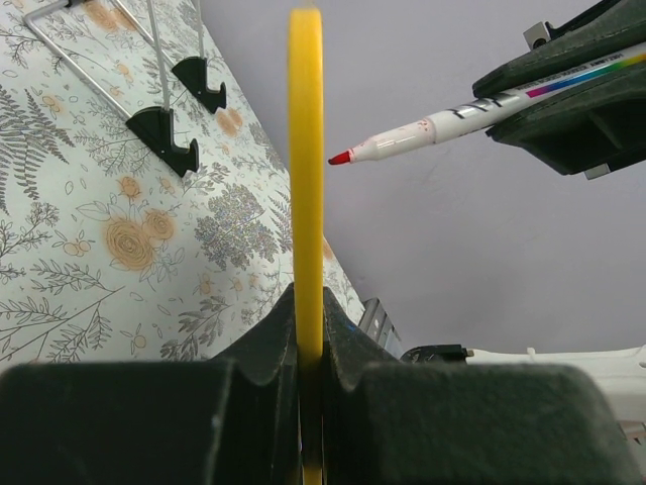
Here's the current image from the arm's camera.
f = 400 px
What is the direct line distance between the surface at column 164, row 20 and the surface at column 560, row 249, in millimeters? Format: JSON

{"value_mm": 657}

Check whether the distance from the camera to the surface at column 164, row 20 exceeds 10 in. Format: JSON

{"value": true}

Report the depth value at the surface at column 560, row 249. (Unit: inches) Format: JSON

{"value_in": 23.9}

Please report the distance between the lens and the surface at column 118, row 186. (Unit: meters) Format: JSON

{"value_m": 0.321}

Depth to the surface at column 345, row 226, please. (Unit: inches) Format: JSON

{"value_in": 27.2}

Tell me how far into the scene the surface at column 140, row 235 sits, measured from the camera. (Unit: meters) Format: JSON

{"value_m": 0.317}

